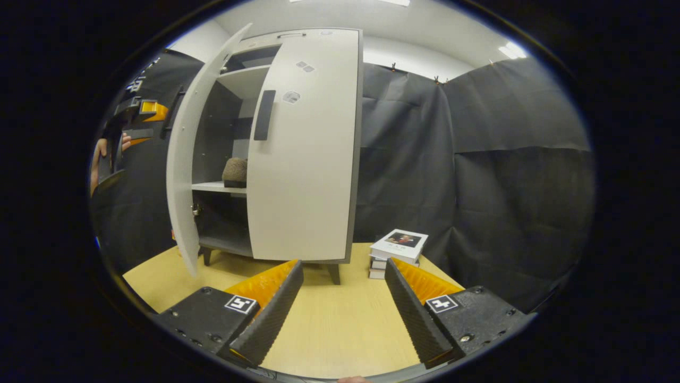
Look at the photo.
From the lens, the surface at (257, 123) is about 0.300 m away.
The depth of the brown shoe at pixel (235, 171) is 0.352 m.
From where the picture was taken, the surface at (270, 161) is about 0.358 m away.
The surface at (201, 185) lies at roughly 0.385 m from the camera.
Looking at the surface at (460, 250) and the surface at (371, 307), the camera sits closer to the surface at (371, 307).
Judging by eye, the surface at (330, 99) is 0.363 m from the camera.
The actual distance between the surface at (401, 92) and the brown shoe at pixel (235, 171) is close to 1.074 m.
The estimated depth of the surface at (401, 92) from the camera is 0.863 m.
